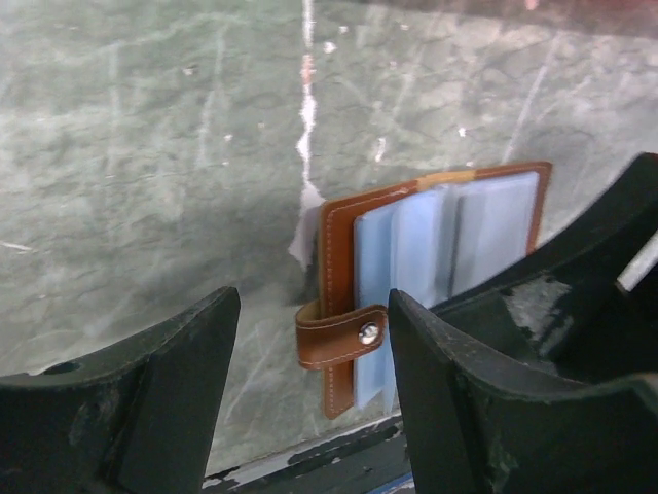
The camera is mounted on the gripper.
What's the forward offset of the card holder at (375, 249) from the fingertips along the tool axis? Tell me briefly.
29 millimeters from the fingertips.
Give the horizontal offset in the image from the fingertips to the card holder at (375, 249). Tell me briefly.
Best guess: 19 millimeters to the right.
